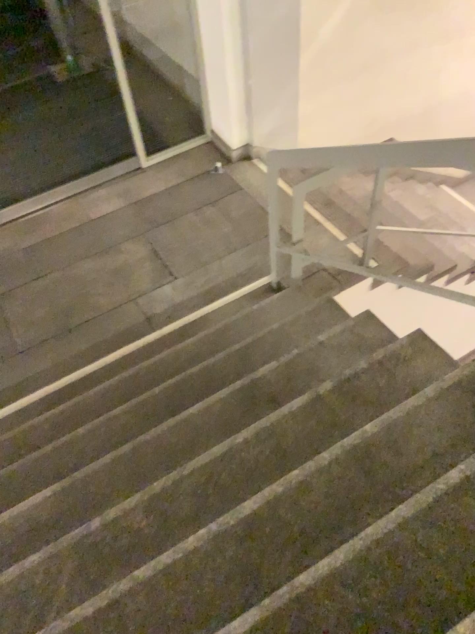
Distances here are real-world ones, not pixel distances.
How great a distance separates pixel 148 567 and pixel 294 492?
18.9 inches

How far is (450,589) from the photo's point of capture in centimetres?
127

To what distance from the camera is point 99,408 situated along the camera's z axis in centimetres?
259

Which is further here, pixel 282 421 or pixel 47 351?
pixel 47 351

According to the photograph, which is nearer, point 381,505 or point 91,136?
point 381,505

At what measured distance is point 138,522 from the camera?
1.79m

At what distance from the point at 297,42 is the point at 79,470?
3.28 metres

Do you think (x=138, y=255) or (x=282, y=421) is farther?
(x=138, y=255)

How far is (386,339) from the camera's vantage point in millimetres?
2312

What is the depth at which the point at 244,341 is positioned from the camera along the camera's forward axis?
273 cm

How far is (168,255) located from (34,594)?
8.07 ft

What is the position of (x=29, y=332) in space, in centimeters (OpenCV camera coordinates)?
(-133, 14, 339)

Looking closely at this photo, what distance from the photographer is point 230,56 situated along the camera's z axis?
12.4ft

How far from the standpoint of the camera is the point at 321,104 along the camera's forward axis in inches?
174

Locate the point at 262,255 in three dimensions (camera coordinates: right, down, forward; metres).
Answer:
(0.18, -0.39, 3.68)

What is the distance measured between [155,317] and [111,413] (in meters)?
0.93

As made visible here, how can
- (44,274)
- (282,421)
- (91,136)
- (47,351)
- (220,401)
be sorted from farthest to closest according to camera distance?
(91,136) → (44,274) → (47,351) → (220,401) → (282,421)

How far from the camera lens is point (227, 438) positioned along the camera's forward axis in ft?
6.80

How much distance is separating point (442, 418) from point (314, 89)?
3319 mm

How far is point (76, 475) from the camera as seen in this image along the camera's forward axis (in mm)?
2143

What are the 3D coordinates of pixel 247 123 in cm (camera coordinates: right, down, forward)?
(9, -147, 415)

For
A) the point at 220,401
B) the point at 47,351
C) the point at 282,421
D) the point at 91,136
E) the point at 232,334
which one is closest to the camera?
the point at 282,421

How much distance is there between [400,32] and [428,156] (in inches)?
135
